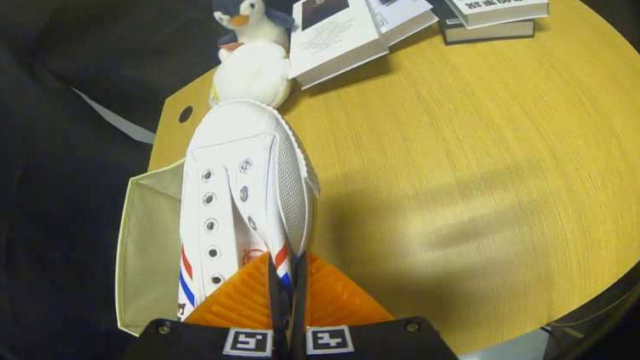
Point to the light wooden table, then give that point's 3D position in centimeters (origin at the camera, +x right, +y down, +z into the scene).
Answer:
[483,170], at (19.7, -0.6, 29.4)

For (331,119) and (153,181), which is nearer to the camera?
(153,181)

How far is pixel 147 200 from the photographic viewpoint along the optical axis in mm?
362

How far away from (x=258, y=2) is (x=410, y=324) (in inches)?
21.64

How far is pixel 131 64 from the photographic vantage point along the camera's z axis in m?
0.680

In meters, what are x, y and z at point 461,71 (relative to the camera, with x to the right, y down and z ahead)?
(0.214, -0.172, 0.341)

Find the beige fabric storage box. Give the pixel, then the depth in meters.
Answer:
(150, 246), 0.343 meters

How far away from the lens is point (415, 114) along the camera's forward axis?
0.361 meters

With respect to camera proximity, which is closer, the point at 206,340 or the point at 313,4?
the point at 206,340

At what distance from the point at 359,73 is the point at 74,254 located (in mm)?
1006

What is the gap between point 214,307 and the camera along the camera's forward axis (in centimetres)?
9.4

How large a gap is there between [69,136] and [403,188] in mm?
1031

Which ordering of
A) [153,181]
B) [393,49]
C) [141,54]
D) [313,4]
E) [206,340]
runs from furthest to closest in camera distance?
[141,54], [313,4], [393,49], [153,181], [206,340]

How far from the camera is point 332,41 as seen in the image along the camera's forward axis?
15.03 inches

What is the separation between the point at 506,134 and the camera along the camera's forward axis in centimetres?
28.8

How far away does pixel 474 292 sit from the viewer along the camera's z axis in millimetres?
256

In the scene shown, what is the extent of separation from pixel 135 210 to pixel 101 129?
0.747m

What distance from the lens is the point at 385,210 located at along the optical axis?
1.126 ft

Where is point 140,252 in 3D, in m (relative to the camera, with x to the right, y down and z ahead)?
(-0.249, 0.128, 0.325)
